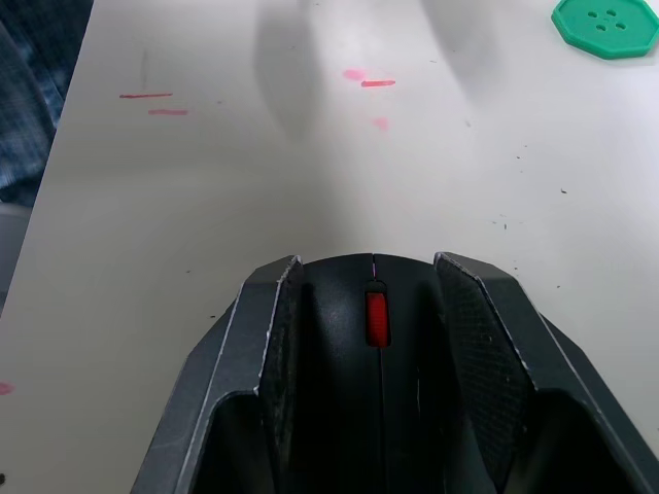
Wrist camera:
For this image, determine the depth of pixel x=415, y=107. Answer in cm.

about 16.1cm

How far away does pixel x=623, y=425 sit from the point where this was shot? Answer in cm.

about 5.5cm

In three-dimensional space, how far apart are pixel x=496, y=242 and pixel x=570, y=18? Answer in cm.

about 12.2cm

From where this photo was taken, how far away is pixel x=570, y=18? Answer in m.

about 0.179m

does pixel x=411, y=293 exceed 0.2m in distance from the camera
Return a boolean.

false

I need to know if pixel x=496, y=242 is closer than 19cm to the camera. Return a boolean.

true

